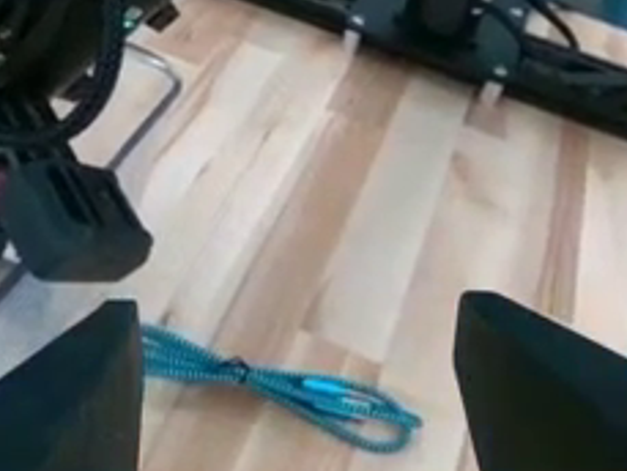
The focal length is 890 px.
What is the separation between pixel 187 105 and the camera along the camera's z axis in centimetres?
55.5

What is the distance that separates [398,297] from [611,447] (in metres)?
0.40

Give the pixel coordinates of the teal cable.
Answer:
(286, 395)

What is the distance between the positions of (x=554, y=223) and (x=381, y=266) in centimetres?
13.4

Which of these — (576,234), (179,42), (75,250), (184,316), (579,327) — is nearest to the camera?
(75,250)

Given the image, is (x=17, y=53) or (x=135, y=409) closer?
(x=135, y=409)

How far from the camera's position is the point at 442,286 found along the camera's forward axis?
49.1 cm

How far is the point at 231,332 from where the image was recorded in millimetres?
427

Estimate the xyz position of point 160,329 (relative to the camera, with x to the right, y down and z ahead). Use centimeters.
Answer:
(-7.0, 4.2, 39.8)

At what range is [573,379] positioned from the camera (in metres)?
0.08

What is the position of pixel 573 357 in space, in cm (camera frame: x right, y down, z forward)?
(2.5, 1.2, 8.9)

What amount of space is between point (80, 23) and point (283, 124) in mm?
301

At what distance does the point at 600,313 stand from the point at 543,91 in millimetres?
209

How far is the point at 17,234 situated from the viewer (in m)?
0.26

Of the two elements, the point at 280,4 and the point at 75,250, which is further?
the point at 280,4

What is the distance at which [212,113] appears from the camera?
21.93 inches

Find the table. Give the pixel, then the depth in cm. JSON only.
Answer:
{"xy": [620, 269], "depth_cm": 54.4}

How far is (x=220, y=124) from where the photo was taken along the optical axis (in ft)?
1.80

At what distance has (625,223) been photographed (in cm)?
58.2
